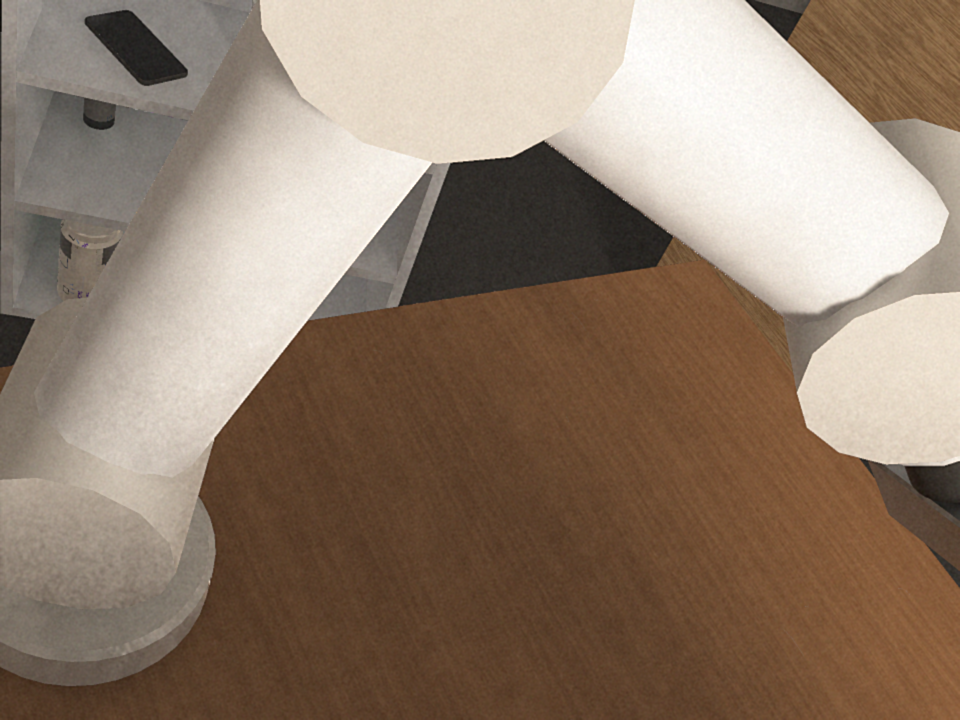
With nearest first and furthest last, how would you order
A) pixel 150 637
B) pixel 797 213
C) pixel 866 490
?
pixel 797 213 → pixel 150 637 → pixel 866 490

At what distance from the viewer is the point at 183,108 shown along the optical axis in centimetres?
138.9

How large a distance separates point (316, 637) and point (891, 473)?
12.88 inches

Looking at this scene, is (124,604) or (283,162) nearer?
(283,162)

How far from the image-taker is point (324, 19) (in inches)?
12.23

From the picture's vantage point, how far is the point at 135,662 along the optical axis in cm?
58.6

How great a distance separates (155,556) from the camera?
50.9 centimetres

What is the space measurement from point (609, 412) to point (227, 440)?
28.4 centimetres

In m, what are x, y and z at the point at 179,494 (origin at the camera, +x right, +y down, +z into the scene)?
(-0.137, 0.061, 0.516)

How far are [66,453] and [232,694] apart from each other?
0.634ft

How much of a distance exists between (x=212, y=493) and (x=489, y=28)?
1.466ft

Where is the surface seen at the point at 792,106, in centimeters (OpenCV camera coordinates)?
(10.6, -8.6, 38.2)

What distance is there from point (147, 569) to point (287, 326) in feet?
0.51

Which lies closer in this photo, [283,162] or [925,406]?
[283,162]

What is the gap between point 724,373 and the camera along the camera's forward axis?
2.976 feet

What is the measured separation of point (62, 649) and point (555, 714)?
278 mm

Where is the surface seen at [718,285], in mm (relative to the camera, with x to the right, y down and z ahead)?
(208, -65, 982)

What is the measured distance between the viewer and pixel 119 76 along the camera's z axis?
139.2 cm

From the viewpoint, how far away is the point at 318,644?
0.64m

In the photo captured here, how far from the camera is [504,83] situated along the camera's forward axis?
32.2 centimetres

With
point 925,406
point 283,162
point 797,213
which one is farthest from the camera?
point 925,406

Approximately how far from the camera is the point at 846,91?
1.57 meters

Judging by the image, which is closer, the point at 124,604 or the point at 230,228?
the point at 230,228
